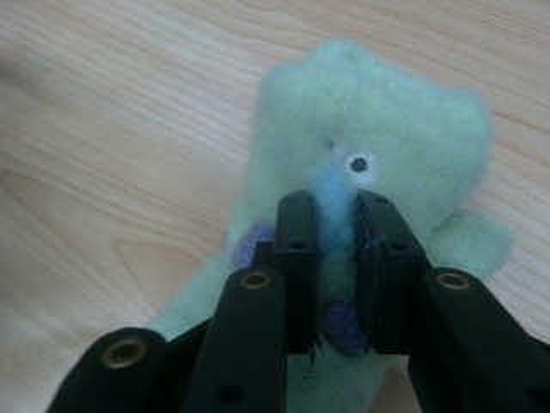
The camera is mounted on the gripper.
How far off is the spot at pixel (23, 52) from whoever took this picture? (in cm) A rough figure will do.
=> About 18 centimetres
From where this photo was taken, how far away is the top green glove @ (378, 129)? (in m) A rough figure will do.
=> About 0.08 metres
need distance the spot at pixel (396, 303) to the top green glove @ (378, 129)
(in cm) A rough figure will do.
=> About 4 centimetres
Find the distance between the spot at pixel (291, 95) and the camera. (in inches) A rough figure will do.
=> About 3 inches
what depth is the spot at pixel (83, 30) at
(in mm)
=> About 183 millimetres
